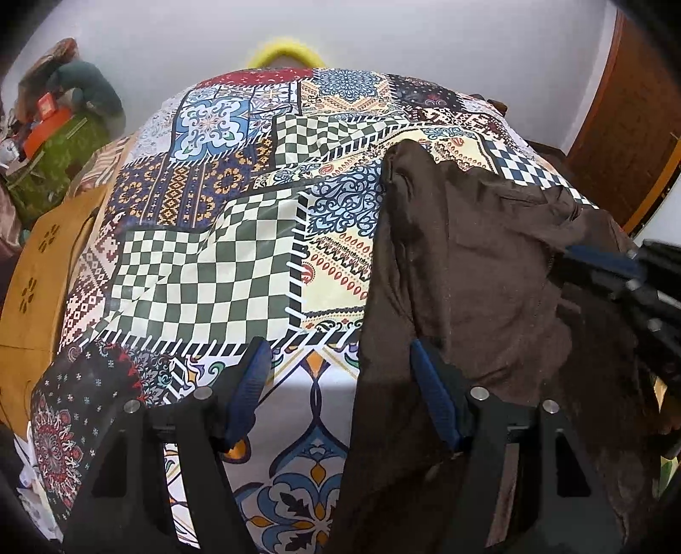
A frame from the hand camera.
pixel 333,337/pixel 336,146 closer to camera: Pixel 333,337
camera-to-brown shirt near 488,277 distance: 138 millimetres
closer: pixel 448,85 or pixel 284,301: Pixel 284,301
